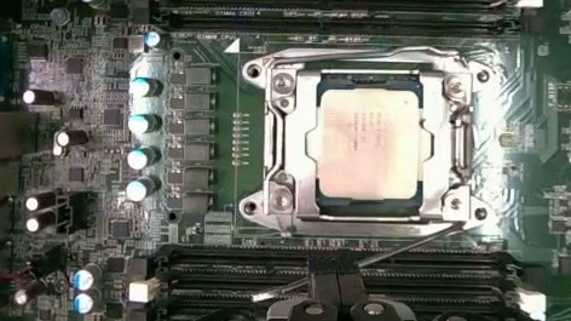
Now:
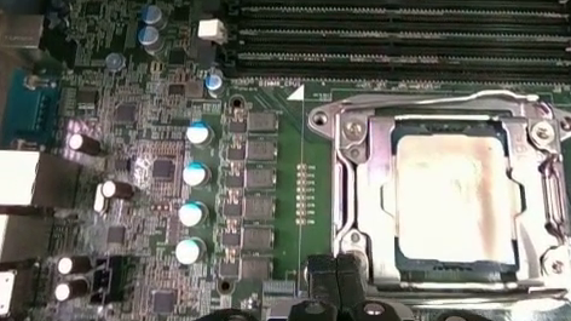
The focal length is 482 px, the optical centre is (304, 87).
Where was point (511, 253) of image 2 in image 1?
[416, 192]
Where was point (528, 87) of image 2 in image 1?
[451, 40]
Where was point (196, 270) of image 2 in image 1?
[147, 204]
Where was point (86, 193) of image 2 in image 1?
[46, 138]
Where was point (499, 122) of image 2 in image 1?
[417, 76]
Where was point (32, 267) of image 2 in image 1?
[6, 202]
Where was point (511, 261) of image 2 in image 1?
[415, 198]
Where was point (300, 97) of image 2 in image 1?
[236, 50]
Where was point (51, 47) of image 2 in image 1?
out of view
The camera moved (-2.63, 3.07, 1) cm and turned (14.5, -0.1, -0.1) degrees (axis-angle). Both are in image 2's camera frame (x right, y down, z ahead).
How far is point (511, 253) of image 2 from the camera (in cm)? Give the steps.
In image 1: (416, 192)
Lens distortion: small
With the camera's turn undone = (416, 192) rotated by (-14.5, 0.1, 0.1) degrees = (427, 331)
Parallax in x = 427 - 511 = -84 px
Pixels from centre = 427 - 304 = 123 px
Depth = (focal length × move right - pixels from centre × move ahead) / parallax = (482 × (-2.63) - 123 × 1) / (-84) = (-1267.66 - 123) / (-84) = -1390.66 / (-84) = 16.6 cm
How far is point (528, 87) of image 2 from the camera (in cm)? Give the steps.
In image 1: (451, 40)
Lens distortion: small
With the camera's turn undone = (451, 40) rotated by (-14.5, 0.1, 0.1) degrees = (453, 163)
Parallax in y = 163 - 87 = 76 px
Pixels from centre = 163 - 87 = 76 px
Depth = (focal length × move down - pixels from centre × move ahead) / parallax = (482 × 3.07 - 76 × 1) / 76 = (1479.74 - 76) / 76 = 1403.74 / 76 = 18.5 cm
